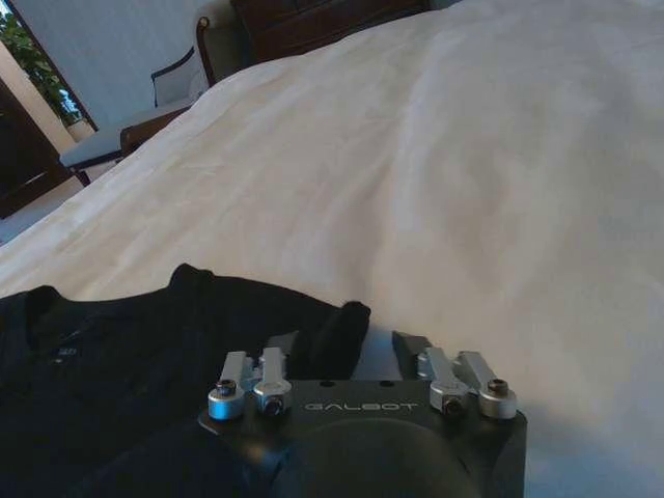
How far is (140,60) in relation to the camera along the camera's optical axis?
11.067 feet

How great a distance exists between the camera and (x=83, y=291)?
373mm

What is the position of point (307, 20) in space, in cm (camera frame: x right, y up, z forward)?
(-12.0, 141.6, 245.4)

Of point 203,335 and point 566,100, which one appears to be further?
point 566,100

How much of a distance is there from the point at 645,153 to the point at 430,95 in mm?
243

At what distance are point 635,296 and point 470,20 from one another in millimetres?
740

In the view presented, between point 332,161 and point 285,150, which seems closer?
point 332,161

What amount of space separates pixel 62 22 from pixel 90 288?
13.280 feet

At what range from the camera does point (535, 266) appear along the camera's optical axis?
210 mm

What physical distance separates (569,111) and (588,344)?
0.223 meters

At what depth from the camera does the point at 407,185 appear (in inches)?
12.53

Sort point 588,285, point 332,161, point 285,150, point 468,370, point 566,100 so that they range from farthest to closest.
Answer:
1. point 285,150
2. point 332,161
3. point 566,100
4. point 588,285
5. point 468,370

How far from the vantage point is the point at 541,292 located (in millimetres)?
197

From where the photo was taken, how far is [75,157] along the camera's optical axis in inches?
126.51

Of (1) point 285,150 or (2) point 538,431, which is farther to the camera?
(1) point 285,150

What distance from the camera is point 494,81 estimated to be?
16.16 inches

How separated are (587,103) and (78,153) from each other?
3.682 m

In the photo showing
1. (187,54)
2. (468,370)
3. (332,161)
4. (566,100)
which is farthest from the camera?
(187,54)

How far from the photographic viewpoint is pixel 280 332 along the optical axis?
238 mm

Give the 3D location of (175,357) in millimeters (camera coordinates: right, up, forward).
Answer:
(-94, -65, 251)

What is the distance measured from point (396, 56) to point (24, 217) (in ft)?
13.331

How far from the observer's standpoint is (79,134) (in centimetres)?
474.3

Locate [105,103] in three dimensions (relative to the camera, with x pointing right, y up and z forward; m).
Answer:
(-2.039, 1.375, 3.698)
